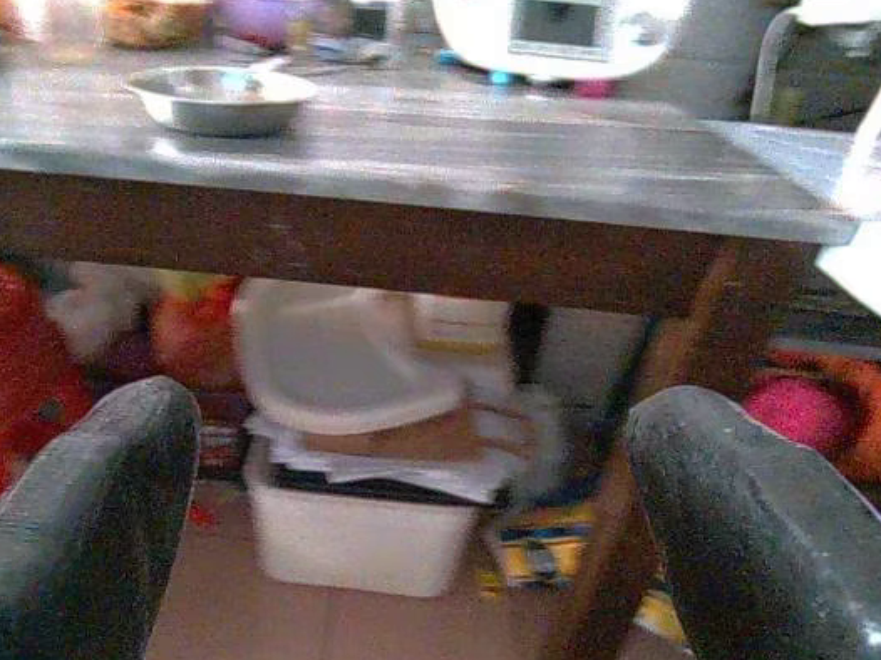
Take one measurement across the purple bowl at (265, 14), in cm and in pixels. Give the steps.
Real span ≈ 11.5 cm
Edge pixels: (218, 14), (312, 14)
Span in the image = 312 - 218 = 94 px
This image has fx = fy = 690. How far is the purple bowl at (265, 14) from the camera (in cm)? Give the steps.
Depth = focal length * real span / span in the image = 690 * 11.5 / 94 = 84.4 cm
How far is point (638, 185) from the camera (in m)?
0.462
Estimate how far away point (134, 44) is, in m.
0.772
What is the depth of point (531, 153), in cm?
50.8
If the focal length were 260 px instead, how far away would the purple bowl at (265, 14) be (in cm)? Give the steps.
Depth = focal length * real span / span in the image = 260 * 11.5 / 94 = 31.8 cm
